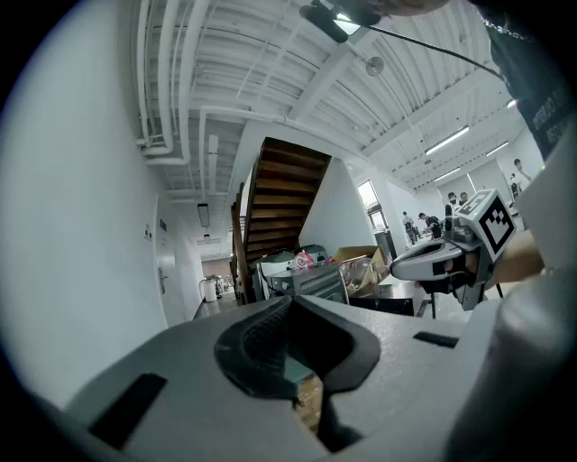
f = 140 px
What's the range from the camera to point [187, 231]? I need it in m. 3.606
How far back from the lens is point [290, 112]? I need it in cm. 136.8
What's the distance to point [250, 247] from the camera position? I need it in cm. 275.4
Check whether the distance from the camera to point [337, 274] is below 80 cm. no
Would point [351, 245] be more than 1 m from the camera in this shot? yes
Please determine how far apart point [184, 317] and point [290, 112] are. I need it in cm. 355.9
